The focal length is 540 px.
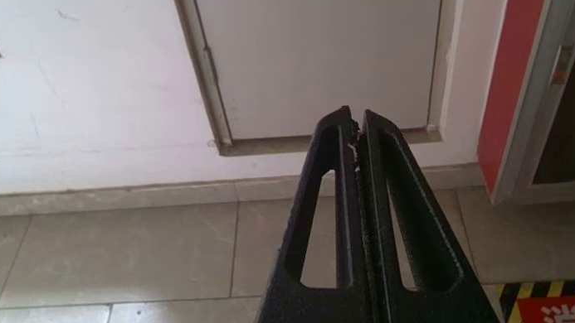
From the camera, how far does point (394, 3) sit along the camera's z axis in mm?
1112

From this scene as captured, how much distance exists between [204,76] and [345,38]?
1.102 ft

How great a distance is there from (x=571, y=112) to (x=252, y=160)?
76.5 cm

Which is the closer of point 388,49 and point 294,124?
point 388,49

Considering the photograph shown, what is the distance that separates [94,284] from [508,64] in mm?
1133

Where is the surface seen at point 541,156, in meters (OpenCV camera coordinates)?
(0.548, -0.012, 1.138)

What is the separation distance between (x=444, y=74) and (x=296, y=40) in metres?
0.357

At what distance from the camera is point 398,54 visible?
1.208 meters

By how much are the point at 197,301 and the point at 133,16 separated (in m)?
0.697

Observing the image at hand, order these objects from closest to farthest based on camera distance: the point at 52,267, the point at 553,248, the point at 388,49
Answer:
1. the point at 388,49
2. the point at 553,248
3. the point at 52,267

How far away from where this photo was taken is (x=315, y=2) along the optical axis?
3.654 feet

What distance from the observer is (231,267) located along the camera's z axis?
141.1 cm

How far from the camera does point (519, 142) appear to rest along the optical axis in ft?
3.607

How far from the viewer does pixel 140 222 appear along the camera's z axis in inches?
60.36

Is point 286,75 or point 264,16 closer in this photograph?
point 264,16

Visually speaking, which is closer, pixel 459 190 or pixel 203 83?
pixel 203 83

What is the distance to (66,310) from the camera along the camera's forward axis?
4.549 ft

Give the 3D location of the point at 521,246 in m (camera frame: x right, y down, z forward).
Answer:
(0.594, 0.213, 1.345)

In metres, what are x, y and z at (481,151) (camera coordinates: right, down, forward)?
(0.486, -0.029, 1.328)

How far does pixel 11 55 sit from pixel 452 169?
1.107 meters

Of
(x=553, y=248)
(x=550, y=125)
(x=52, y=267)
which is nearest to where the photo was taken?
(x=550, y=125)

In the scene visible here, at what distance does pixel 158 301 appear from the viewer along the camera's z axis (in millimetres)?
1374

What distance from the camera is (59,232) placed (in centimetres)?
154.5
